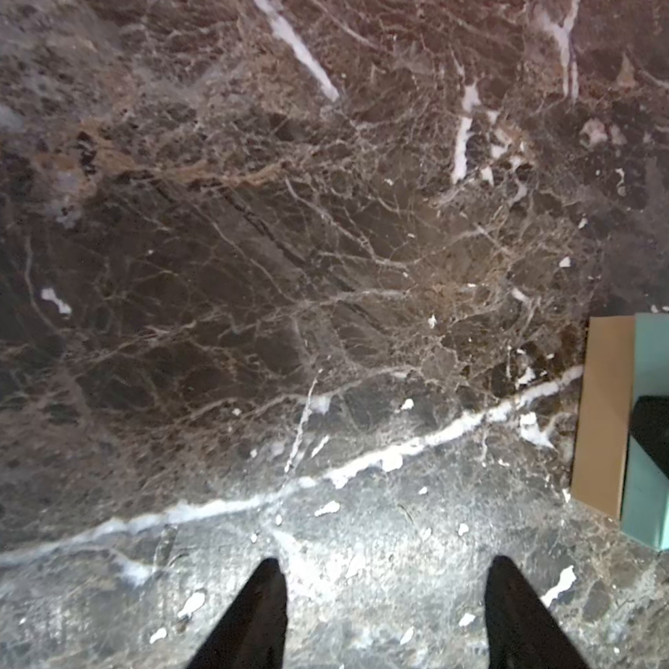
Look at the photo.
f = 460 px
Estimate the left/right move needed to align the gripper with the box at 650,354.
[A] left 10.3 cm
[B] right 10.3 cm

B

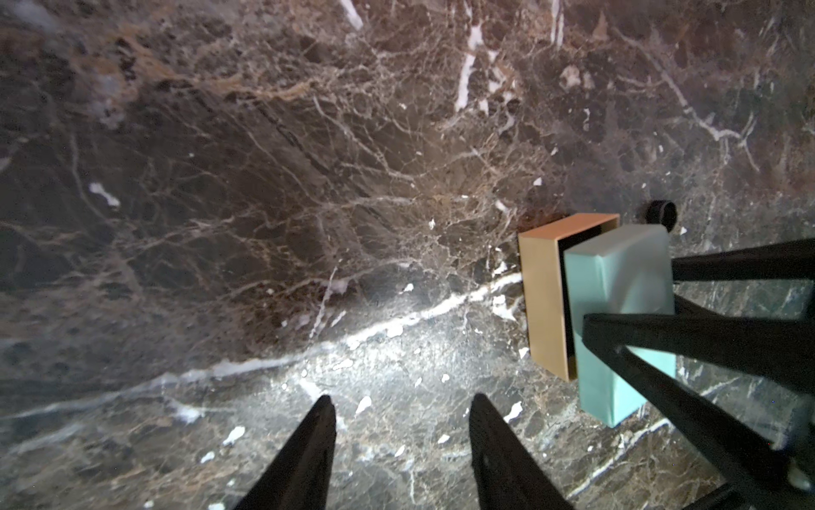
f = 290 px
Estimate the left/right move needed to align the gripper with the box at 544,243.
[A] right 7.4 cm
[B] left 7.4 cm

A

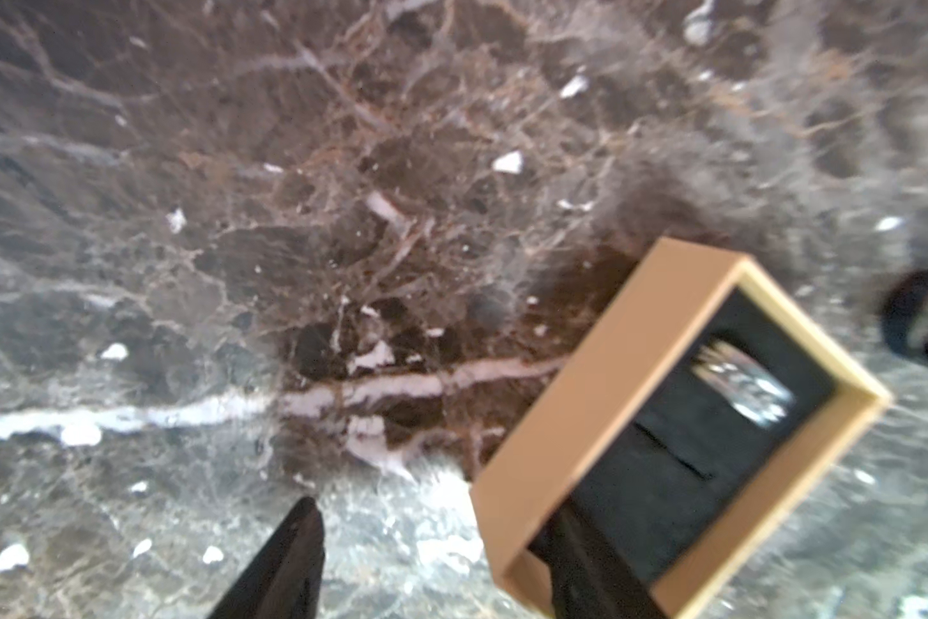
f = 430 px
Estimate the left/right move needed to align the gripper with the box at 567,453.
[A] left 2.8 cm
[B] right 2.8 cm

B

